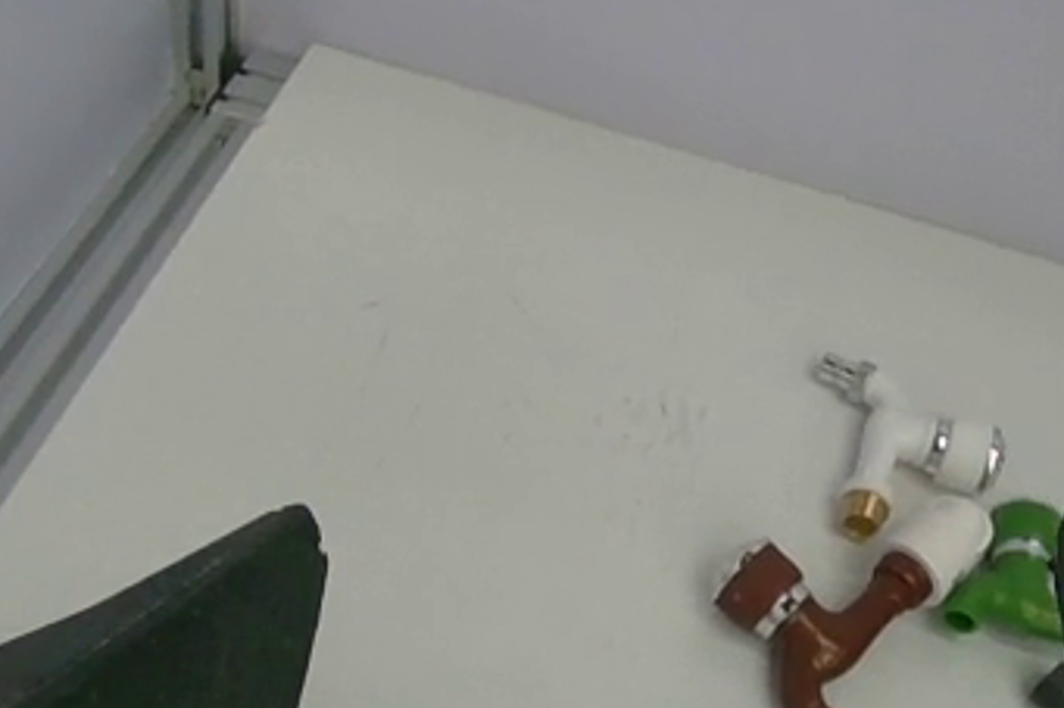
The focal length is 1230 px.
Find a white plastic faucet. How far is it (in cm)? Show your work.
Location: (962, 453)
Opposite edges: (858, 445), (994, 424)
Size in pixels = sqrt((994 - 858)**2 + (445 - 424)**2) = 138 px
True size ~ 7.1 cm
Depth = focal length * true size / size in pixels = 1230 * 7.1 / 138 = 63.3 cm
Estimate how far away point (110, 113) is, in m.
0.688
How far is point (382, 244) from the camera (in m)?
0.663
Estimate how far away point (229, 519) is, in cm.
52.9
